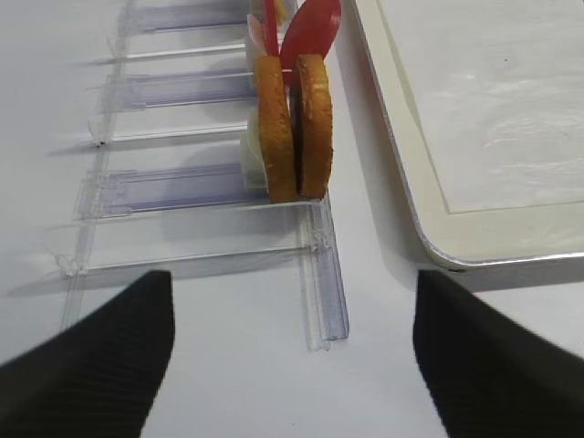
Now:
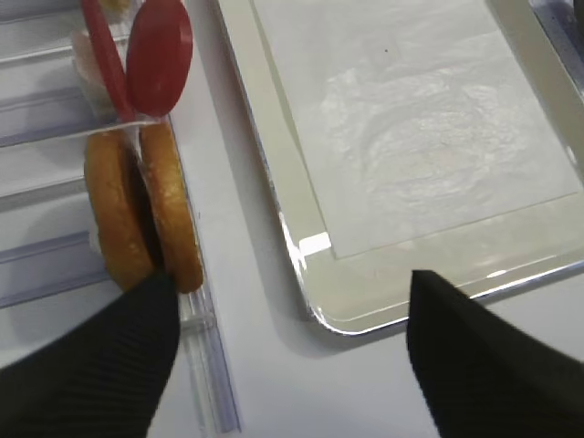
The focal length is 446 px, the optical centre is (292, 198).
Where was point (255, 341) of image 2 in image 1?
[364, 270]
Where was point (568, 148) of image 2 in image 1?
out of view
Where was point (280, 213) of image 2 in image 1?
[399, 159]
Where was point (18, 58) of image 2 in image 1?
[201, 50]
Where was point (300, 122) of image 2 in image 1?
[421, 105]
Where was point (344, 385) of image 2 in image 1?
hidden
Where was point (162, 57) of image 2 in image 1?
[315, 32]
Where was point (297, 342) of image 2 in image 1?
[405, 277]
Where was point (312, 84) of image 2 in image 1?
[434, 79]
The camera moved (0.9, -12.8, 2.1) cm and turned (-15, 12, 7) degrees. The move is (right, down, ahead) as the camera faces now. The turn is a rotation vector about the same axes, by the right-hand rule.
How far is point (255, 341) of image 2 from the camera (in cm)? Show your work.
In image 1: (364, 270)
Lens distortion: small
Corrected for the turn = (364, 270) rotated by (15, -12, -7) degrees = (270, 149)
Shift in y = 149 - 341 = -192 px
Pixels from centre = 149 - 198 = -49 px
Depth = (focal length * move down - pixels from centre * move ahead) / shift = (446 * (-12.8) - (-49) * 2.1) / (-192) = (-5708.8 - (-102.9)) / (-192) = -5605.9 / (-192) = 29.2 cm
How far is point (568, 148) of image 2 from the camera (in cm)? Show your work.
In image 1: out of view, so can't triangulate
Depth ~ 35.7 cm
